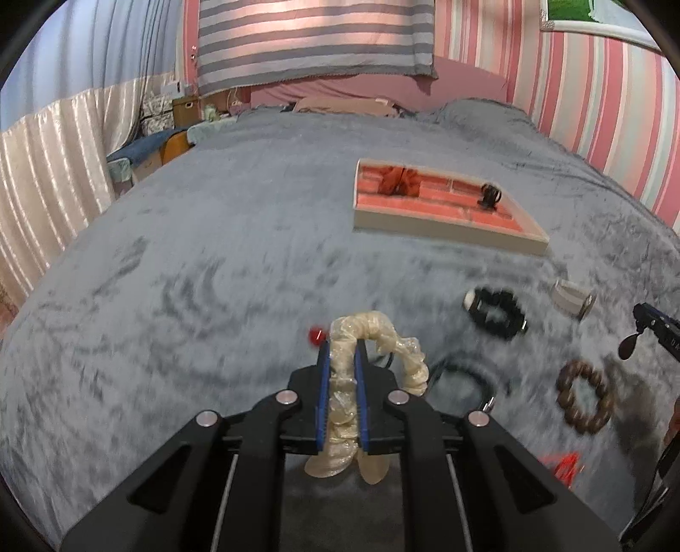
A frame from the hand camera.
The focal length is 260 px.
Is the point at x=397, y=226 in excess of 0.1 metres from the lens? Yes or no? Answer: Yes
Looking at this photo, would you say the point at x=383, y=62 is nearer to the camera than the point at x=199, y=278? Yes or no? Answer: No
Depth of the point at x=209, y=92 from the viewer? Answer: Looks like 1.438 metres.
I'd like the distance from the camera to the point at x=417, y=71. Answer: Estimated at 1.348 metres.
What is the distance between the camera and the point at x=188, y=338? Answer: It's about 0.211 metres away.
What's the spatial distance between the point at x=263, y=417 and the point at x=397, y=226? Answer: The distance is about 0.317 metres.
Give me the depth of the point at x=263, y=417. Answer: About 0.066 metres.
